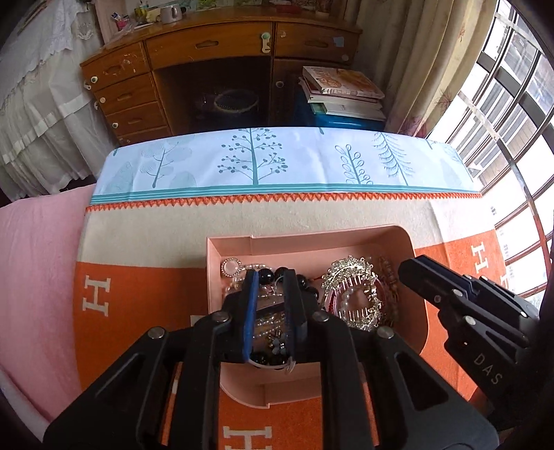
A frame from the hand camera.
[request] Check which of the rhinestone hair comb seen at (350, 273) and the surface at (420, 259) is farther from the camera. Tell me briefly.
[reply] It would be the rhinestone hair comb seen at (350, 273).
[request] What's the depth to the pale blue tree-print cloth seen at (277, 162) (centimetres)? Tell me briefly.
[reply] I'd estimate 25.4 cm.
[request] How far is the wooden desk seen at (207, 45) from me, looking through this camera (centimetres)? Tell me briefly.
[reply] 57.3 cm, roughly.
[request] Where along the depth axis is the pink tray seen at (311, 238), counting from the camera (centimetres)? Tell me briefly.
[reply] That's 17.3 cm.
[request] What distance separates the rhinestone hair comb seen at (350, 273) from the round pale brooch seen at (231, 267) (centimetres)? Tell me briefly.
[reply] It comes to 10.5 cm.
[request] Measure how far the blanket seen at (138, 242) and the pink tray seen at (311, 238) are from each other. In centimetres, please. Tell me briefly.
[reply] The distance is about 18.0 cm.
